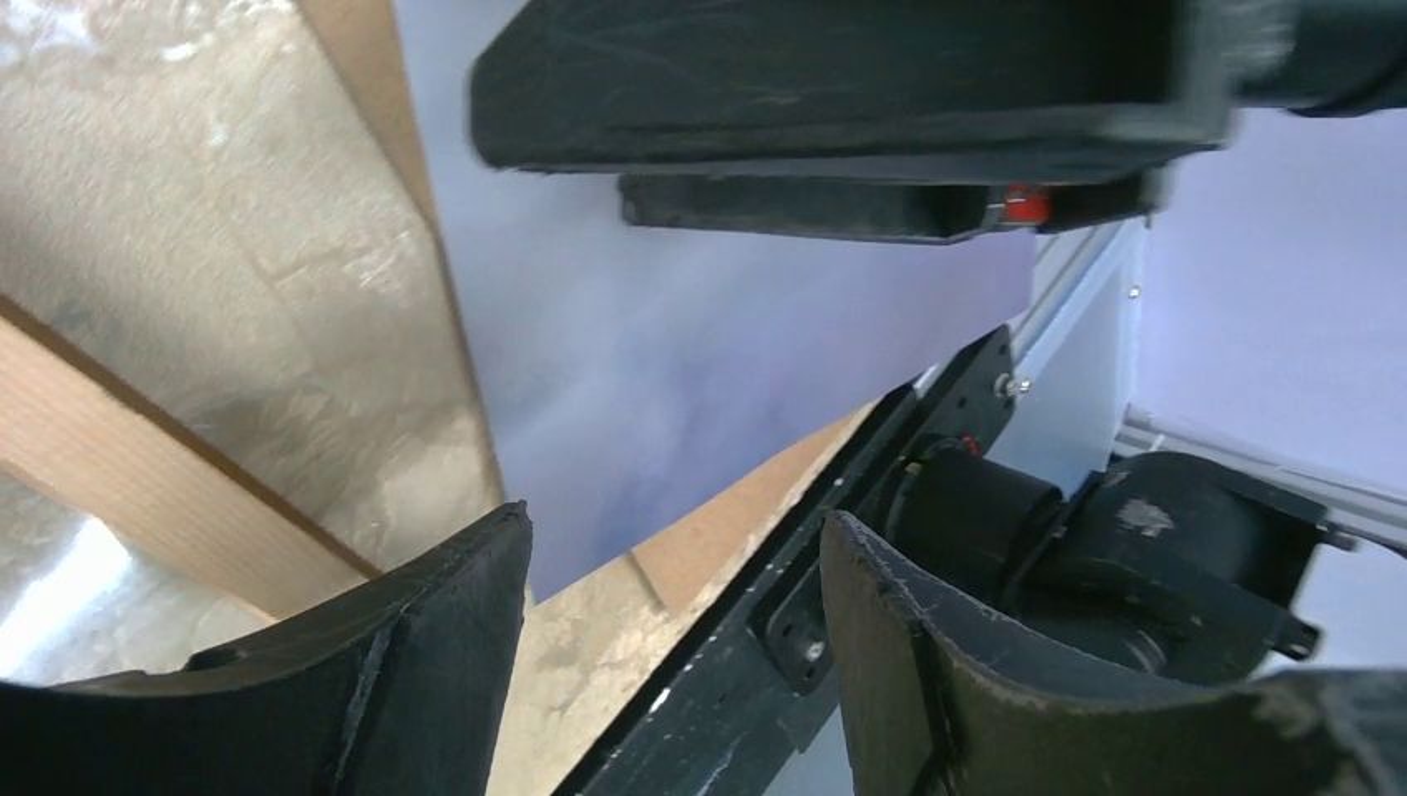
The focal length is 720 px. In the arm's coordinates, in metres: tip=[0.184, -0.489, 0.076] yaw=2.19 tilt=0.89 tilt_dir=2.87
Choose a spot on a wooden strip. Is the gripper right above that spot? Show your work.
Wooden strip: pixel (95, 446)
Where the gripper would land: (535, 447)
Offset right in the picture ≈ -0.084 m
Offset up in the picture ≈ 0.030 m
Picture right, in the arm's axes = (cos(yaw), sin(yaw)) = (cos(2.19), sin(2.19)) = (-0.580, 0.814)
Picture up, in the arm's axes = (-sin(yaw), cos(yaw)) = (-0.814, -0.580)
Move = offset right × picture right + offset up × picture up = -0.084 × (-0.580, 0.814) + 0.030 × (-0.814, -0.580) = (0.024, -0.086) m
Goal = tip + move = (0.184, -0.489) + (0.024, -0.086) = (0.208, -0.575) m
Length of the move = √(0.024² + (-0.086)²) = 0.089 m
Lined up (within 0.02 m)? 0.089 ≥ 0.02, so no
